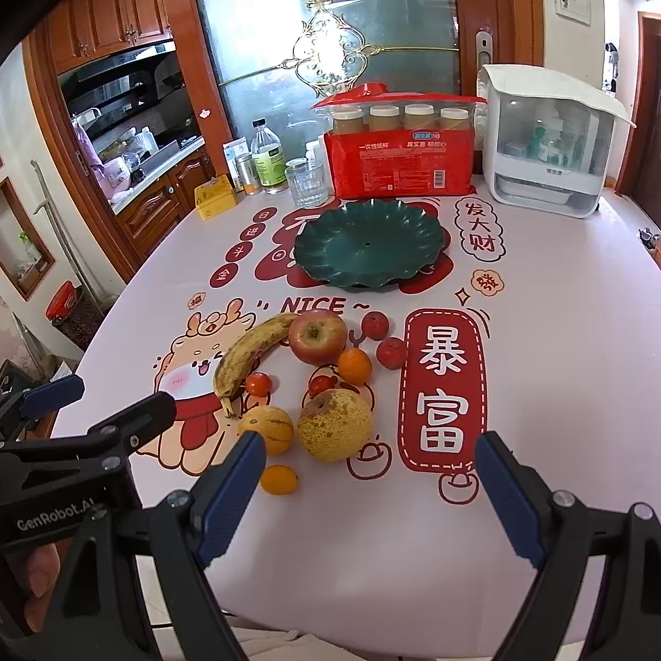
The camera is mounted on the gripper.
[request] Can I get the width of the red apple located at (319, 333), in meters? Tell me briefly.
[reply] The real width of the red apple located at (319, 333) is roughly 0.062 meters.
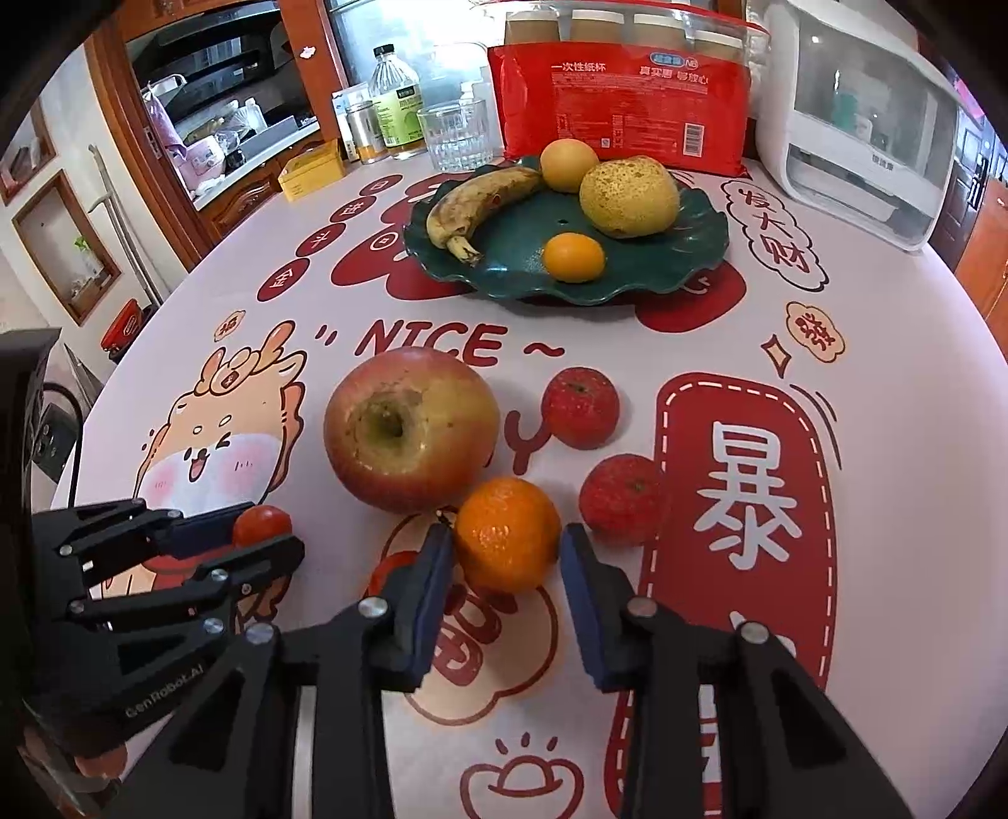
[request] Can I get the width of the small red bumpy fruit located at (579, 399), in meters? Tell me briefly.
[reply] The real width of the small red bumpy fruit located at (579, 399) is roughly 0.032 meters.
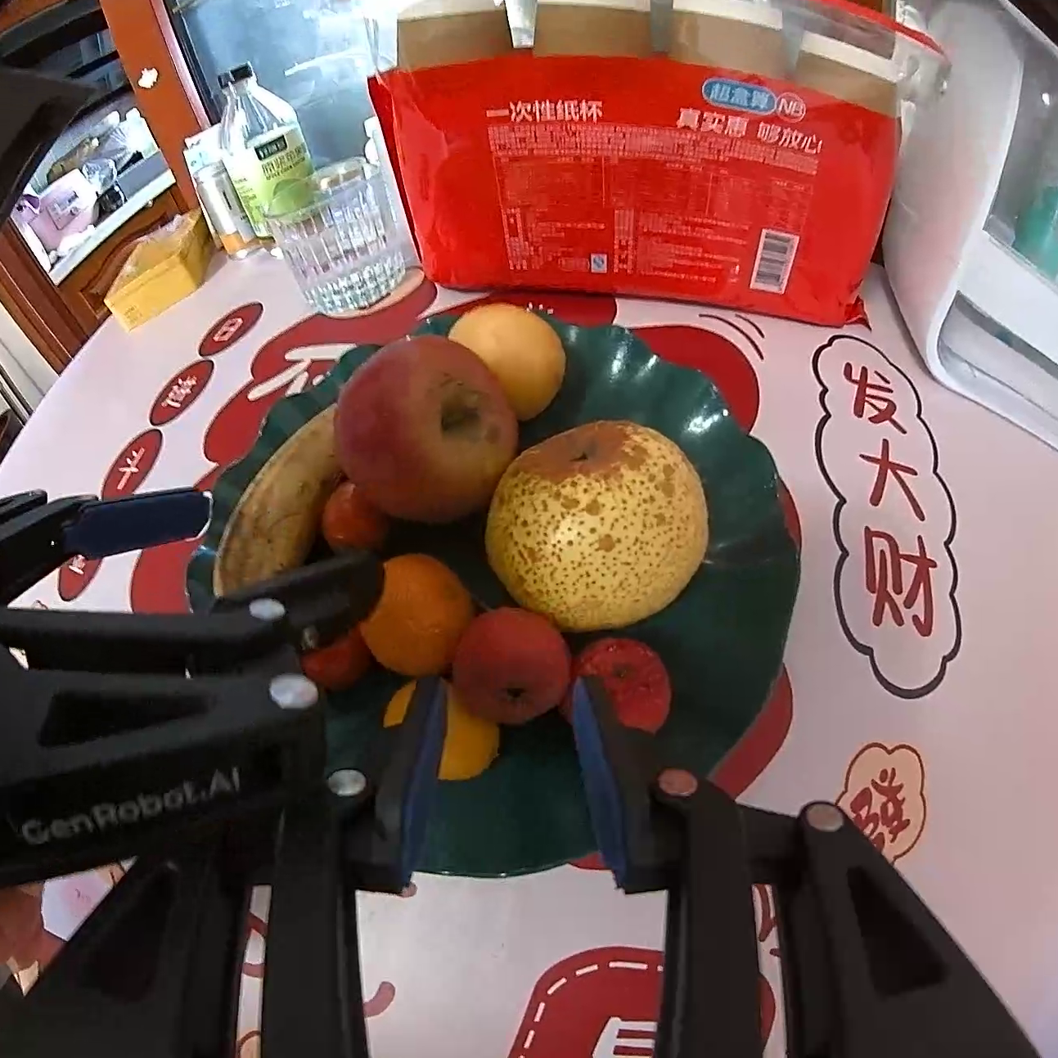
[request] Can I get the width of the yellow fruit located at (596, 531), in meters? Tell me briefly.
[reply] The real width of the yellow fruit located at (596, 531) is roughly 0.065 meters.
